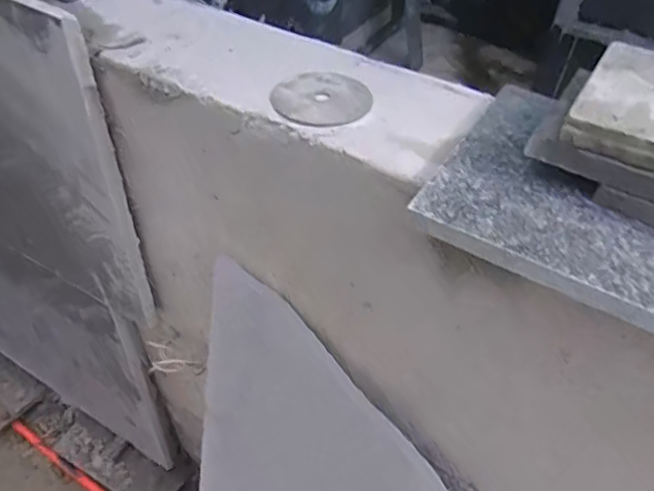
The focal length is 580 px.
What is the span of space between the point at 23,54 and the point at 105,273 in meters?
0.338

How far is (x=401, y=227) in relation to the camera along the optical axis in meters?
0.501

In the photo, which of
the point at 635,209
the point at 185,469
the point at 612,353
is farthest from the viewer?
the point at 185,469

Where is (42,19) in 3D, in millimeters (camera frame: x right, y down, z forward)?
(-277, -220, 563)

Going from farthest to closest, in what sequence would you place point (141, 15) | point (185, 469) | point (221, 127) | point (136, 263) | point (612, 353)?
point (185, 469)
point (136, 263)
point (141, 15)
point (221, 127)
point (612, 353)

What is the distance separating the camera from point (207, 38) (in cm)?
60.5

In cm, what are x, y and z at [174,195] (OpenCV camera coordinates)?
(-18.2, -6.0, 69.3)

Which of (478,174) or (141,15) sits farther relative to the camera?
(141,15)

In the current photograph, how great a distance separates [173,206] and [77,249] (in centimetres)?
23.9

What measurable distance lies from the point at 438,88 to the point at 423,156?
0.360 feet

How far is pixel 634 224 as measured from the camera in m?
0.411

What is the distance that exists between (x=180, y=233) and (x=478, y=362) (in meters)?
0.396

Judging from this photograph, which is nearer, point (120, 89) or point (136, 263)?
point (120, 89)

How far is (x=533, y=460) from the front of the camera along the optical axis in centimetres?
61.2

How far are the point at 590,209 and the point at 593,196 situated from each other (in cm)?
1.2

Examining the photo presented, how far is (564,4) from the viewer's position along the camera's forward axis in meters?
2.013

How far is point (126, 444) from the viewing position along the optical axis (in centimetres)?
136.5

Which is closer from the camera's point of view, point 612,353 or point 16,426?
point 612,353

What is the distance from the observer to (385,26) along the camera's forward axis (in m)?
2.589

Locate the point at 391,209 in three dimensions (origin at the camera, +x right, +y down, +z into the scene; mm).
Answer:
(56, -31, 495)

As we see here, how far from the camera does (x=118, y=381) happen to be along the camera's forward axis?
1.123 metres

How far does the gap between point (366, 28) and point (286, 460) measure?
2119 millimetres

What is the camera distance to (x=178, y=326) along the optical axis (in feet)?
2.891
